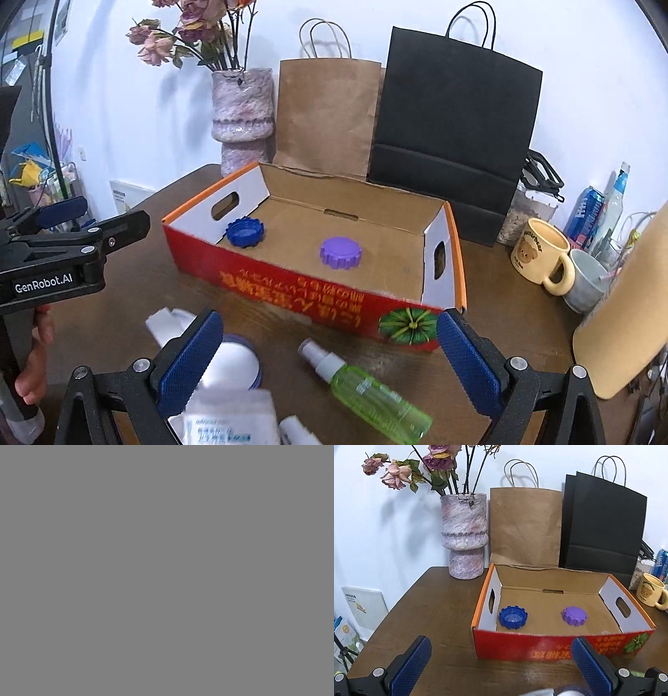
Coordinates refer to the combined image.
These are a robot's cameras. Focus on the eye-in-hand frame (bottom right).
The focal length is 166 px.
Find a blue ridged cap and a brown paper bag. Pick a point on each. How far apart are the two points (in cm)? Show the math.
Blue ridged cap: pixel (513, 617), depth: about 31.2 cm
Brown paper bag: pixel (525, 525), depth: about 42.6 cm
Difference across the image: about 22.9 cm
Depth difference = 42.6 - 31.2 = 11.4 cm
Straight-line distance = sqrt(difference across the image^2 + depth difference^2) = sqrt(22.9^2 + 11.4^2) = 25.6 cm
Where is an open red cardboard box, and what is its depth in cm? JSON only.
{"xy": [556, 649], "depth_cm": 21.9}
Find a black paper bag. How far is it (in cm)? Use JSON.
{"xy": [603, 525], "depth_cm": 35.7}
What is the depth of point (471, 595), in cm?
40.4
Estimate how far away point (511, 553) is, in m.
0.47
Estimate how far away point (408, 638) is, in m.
0.27
